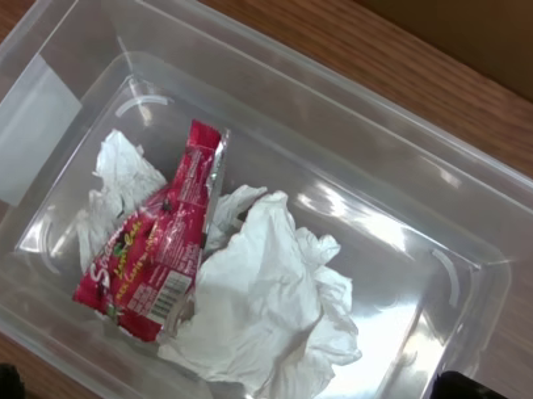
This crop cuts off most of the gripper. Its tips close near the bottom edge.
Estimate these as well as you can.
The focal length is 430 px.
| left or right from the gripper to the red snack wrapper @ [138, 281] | left |
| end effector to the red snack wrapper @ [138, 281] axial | 15 cm |
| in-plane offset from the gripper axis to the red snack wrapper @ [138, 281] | left: 5 cm, down: 7 cm |
